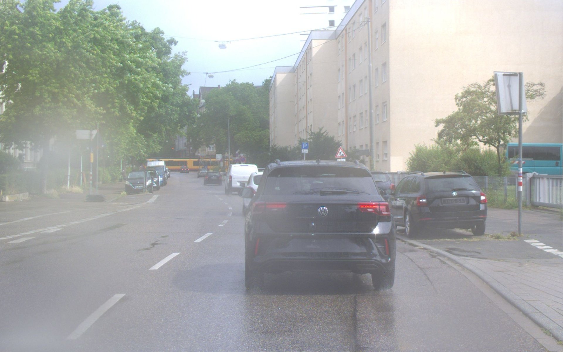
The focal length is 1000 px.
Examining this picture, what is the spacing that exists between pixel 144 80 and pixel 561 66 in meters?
32.3

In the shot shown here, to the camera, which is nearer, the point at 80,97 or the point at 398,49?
the point at 80,97

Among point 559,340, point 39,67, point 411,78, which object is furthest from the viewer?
point 411,78

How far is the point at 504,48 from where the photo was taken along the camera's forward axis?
226ft

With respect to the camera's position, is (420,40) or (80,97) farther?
(420,40)

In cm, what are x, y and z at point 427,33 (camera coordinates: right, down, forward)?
(1010, -941, 6862)

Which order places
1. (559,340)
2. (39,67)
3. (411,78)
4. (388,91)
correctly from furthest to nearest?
(388,91), (411,78), (39,67), (559,340)

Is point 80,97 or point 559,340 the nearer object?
point 559,340

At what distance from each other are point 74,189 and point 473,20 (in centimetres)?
2920

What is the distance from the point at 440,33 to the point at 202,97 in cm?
1861

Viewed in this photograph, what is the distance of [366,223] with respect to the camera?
36.2 feet

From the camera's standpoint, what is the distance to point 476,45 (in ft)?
226

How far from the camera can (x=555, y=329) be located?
8.74 m

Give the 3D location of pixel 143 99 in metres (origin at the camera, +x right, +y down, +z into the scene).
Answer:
(-6.93, -3.71, 51.32)

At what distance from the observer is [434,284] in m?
11.0

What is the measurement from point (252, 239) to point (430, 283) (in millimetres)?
2972

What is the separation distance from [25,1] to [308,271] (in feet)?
131

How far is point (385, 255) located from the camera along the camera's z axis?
1101cm

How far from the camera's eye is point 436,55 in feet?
225

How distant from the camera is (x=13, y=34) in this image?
49253 millimetres

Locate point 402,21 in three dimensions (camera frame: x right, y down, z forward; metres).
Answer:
(8.36, -10.26, 68.62)

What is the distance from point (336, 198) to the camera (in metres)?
11.0

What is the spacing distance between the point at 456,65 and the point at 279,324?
61.5m
